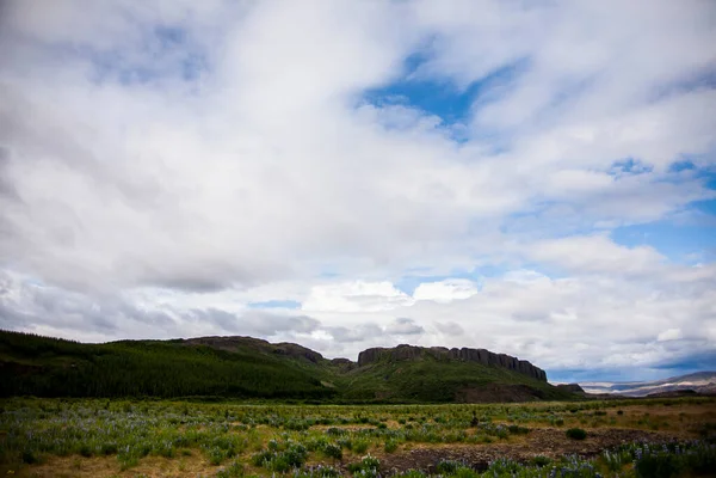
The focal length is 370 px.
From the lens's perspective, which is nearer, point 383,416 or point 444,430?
point 444,430

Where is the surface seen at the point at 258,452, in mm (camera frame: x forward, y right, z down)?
(15602, -4193, 8963)

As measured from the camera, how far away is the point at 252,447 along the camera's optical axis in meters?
16.8

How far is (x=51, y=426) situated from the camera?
1956cm

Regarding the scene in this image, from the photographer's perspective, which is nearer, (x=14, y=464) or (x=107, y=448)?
(x=14, y=464)

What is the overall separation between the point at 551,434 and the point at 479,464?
9.39 m

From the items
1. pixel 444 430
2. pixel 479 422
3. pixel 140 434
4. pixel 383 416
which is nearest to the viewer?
pixel 140 434

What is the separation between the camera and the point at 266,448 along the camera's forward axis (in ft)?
53.9

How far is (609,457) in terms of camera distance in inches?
472

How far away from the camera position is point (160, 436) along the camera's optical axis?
17.9 m

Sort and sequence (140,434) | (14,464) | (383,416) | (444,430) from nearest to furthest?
1. (14,464)
2. (140,434)
3. (444,430)
4. (383,416)

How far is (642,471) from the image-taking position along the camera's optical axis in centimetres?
905

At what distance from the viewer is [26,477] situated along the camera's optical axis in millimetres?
11109

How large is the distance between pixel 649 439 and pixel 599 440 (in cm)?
218

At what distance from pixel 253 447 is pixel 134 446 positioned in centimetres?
487

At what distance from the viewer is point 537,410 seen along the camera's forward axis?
141 feet

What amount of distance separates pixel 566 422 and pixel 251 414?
27.3 meters

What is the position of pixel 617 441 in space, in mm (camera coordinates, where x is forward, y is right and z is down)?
(17844, 12491, 9734)

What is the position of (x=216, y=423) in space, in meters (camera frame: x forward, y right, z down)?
(24.89, -9.49, 12.38)

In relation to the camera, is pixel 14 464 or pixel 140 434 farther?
pixel 140 434

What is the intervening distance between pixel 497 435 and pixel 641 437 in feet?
22.3

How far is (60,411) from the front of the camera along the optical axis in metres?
29.0

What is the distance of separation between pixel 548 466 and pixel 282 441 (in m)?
11.6
